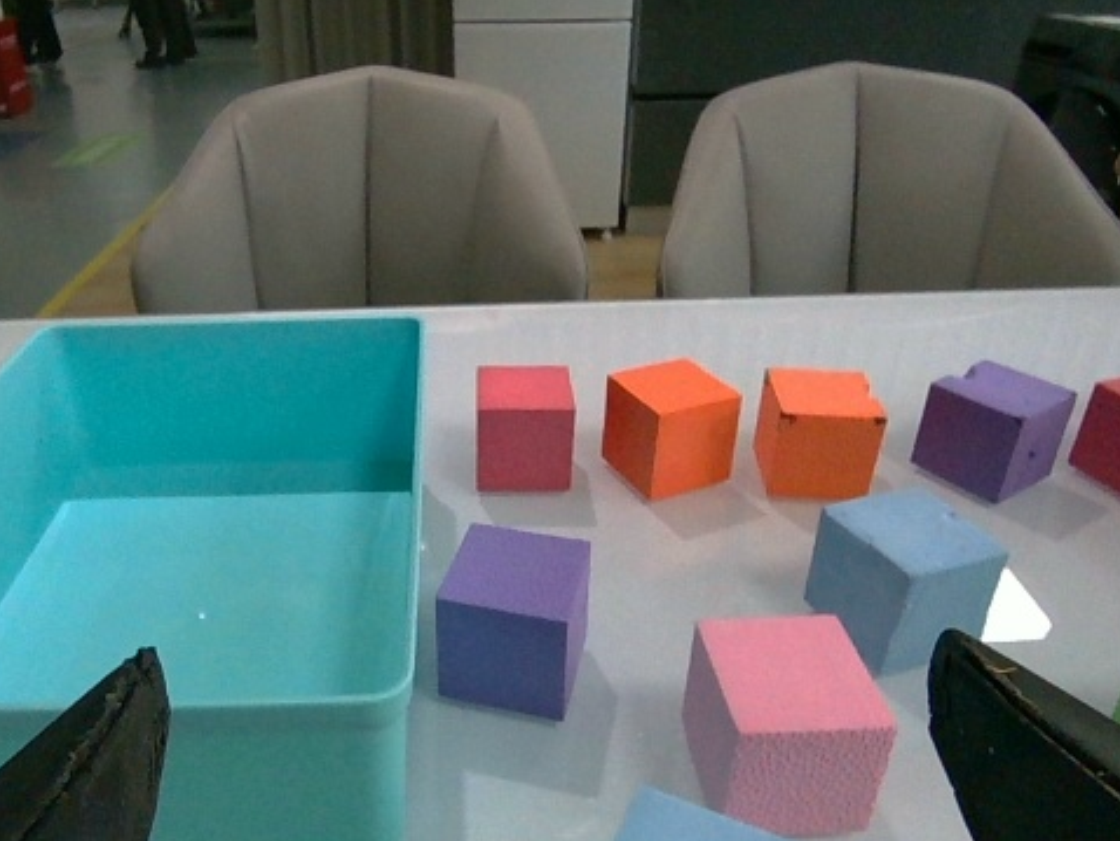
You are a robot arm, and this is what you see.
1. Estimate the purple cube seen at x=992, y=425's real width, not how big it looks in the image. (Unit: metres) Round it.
0.08
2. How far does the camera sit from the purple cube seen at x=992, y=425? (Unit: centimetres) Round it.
55
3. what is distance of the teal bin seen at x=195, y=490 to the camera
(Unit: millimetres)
598
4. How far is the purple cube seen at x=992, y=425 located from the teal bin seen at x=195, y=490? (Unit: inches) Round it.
19
